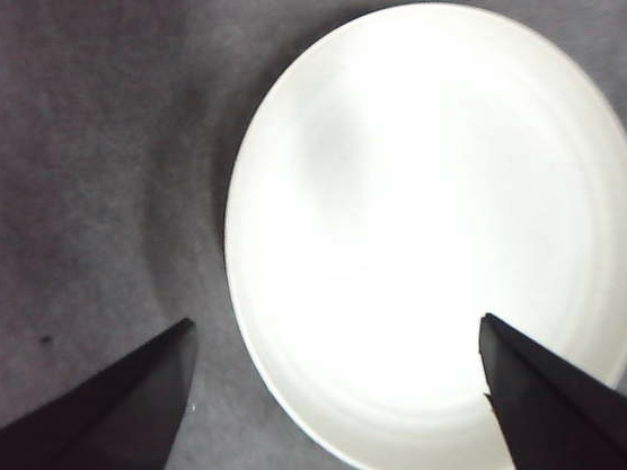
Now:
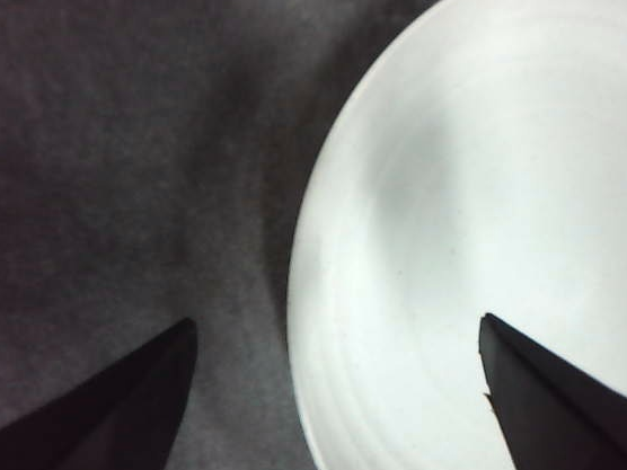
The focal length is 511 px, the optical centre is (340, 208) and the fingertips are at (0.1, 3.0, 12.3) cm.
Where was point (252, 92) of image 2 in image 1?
[200, 103]
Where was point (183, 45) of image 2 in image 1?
[151, 72]
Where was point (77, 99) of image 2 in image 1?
[78, 109]
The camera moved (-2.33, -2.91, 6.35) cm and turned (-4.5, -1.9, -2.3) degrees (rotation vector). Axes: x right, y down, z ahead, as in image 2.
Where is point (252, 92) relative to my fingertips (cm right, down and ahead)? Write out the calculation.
Same point in image 1: (200, 103)
Lens distortion: small
Corrected for the turn = (200, 103) rotated by (4.5, 1.9, 2.3) degrees = (221, 56)
Disparity in y = 56 - 92 = -36 px
Pixels from centre = 56 - 208 = -152 px
Depth = (focal length × move down - pixels from centre × move ahead) / disparity = (511 × (-2.91) - (-152) × 6.35) / (-36) = (-1487.01 - (-965.2)) / (-36) = -521.81 / (-36) = 14.5 cm
Right of the camera = (x - centre x) × depth / focal length = (252 - 340) × 14.5 / 511 = -2.5 cm
Down from the camera = (y - centre y) × depth / focal length = (92 - 208) × 14.5 / 511 = -3.3 cm
From the fingertips = (right, down, depth) - fingertips = (-2.5, -3.3, 14.5) - (0.1, 3.0, 12.3) = (-2.6, -6.3, 2.2) cm
Between the fingers? no
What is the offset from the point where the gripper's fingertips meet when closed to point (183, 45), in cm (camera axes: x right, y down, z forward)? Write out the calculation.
Same point in image 1: (151, 72)
Lens distortion: small
Corrected for the turn = (151, 72) rotated by (4.5, 1.9, 2.3) degrees = (172, 23)
Disparity in y = 23 - 45 = -22 px
Pixels from centre = 23 - 208 = -185 px
Depth = (focal length × move down - pixels from centre × move ahead) / disparity = (511 × (-2.91) - (-185) × 6.35) / (-22) = (-1487.01 - (-1174.75)) / (-22) = -312.26 / (-22) = 14.2 cm
Right of the camera = (x - centre x) × depth / focal length = (183 - 340) × 14.2 / 511 = -4.4 cm
Down from the camera = (y - centre y) × depth / focal length = (45 - 208) × 14.2 / 511 = -4.5 cm
From the fingertips = (right, down, depth) - fingertips = (-4.4, -4.5, 14.2) - (0.1, 3.0, 12.3) = (-4.5, -7.5, 1.9) cm
Between the fingers? no
